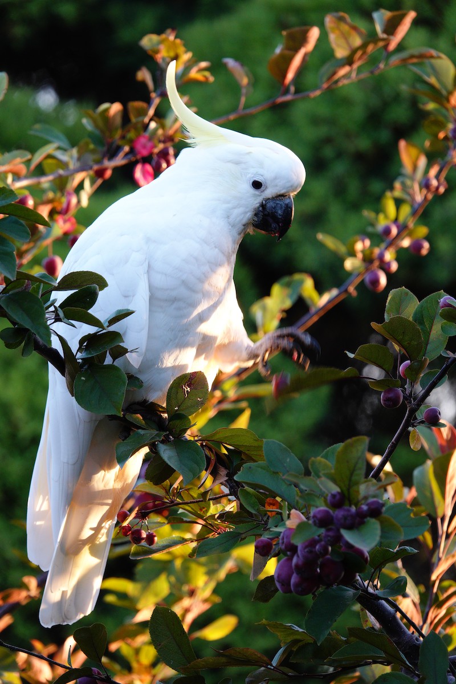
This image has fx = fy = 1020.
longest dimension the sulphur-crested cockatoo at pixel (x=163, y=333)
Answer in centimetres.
51.4
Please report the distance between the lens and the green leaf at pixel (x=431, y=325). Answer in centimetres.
74.9
